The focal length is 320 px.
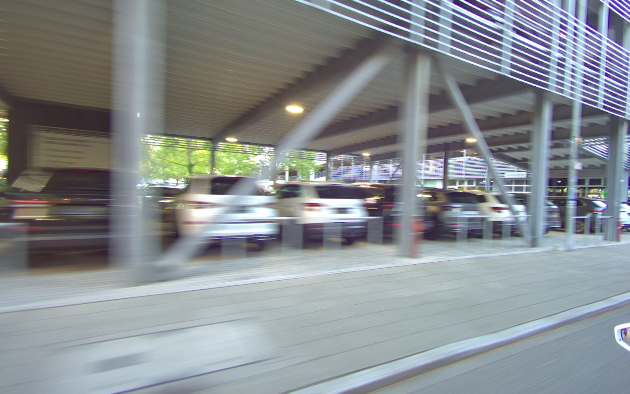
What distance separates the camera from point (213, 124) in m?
20.7

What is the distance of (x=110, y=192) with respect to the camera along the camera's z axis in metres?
5.01

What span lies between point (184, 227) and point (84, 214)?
158 cm

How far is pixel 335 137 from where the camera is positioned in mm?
24477

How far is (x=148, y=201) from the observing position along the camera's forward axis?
4.52 metres

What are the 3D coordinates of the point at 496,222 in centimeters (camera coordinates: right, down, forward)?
(592, 72, 1068)

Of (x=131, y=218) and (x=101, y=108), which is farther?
(x=101, y=108)

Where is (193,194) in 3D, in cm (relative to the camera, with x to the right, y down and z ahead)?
(-231, -9, 599)

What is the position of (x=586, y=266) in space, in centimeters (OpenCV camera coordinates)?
(570, 136, 683)

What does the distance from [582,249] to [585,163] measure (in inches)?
880

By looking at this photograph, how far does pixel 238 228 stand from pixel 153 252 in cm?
189

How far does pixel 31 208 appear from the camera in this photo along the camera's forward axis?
4.70 metres

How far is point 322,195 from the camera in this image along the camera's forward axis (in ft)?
23.9

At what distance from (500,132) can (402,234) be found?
58.3ft

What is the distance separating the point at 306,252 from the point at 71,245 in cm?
404

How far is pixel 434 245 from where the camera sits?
8.01 m

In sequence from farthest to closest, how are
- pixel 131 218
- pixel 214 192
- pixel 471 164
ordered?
pixel 471 164, pixel 214 192, pixel 131 218

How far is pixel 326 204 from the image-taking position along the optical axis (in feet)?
24.1

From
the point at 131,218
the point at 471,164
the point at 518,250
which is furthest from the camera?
the point at 471,164

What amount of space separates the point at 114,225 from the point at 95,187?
2.10ft

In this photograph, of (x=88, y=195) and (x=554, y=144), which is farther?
(x=554, y=144)

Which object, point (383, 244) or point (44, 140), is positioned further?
point (44, 140)

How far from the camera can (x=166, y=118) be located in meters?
19.4
